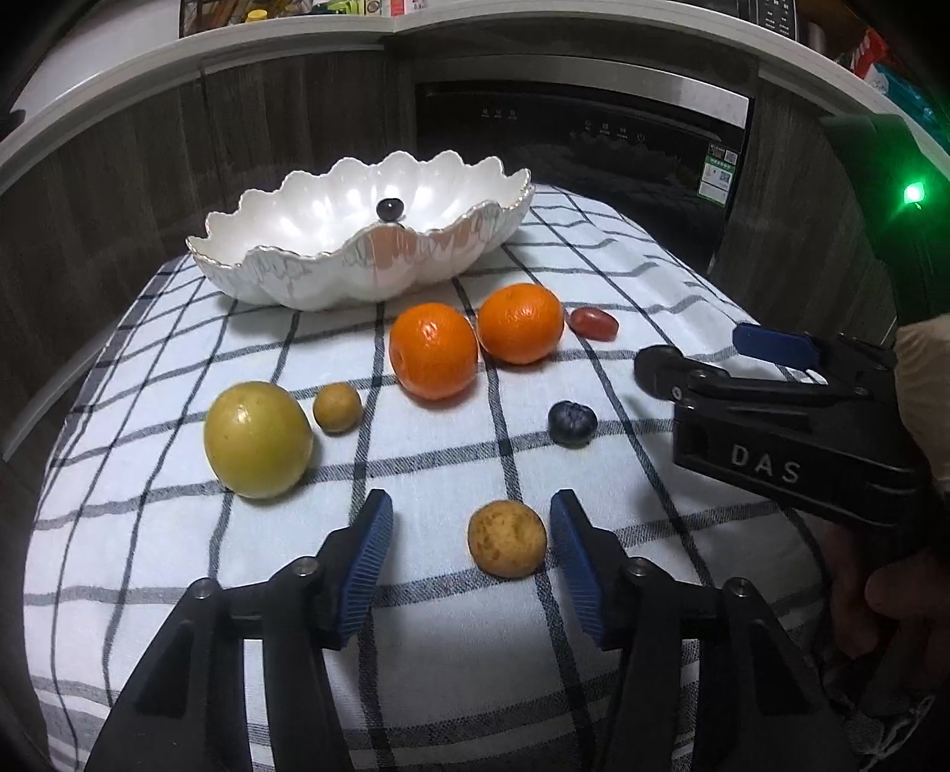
Query: Which is the more faraway one, the small speckled tan round fruit or the white scalloped bowl?
Result: The white scalloped bowl.
Query: Before I do anything, I need to know how wide the small speckled tan round fruit is.
Result: 26 mm.
